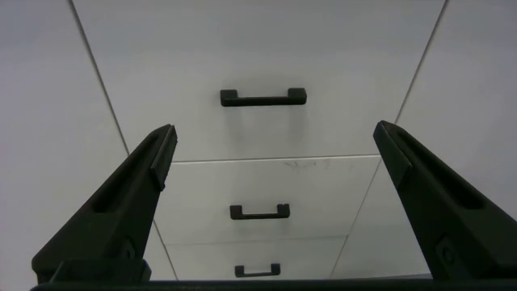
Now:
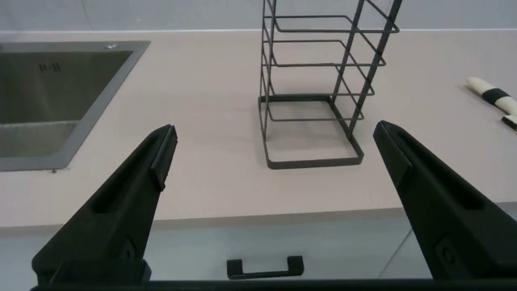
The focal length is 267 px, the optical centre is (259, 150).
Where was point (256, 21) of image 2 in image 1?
out of view
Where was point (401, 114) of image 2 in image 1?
out of view
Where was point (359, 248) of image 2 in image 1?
[366, 57]
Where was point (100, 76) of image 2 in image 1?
out of view
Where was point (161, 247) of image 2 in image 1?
[143, 27]
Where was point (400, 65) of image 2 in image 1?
out of view
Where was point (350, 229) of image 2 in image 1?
[356, 14]
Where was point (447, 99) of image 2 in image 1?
out of view
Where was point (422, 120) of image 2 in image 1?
out of view
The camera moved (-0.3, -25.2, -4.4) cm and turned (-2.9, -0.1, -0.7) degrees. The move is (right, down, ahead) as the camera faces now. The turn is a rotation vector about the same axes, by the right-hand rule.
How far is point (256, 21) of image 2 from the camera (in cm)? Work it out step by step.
In image 1: out of view, so can't triangulate
Depth ≈ 71.5 cm
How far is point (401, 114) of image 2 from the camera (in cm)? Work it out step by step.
In image 1: out of view, so can't triangulate
Depth ≈ 42.2 cm
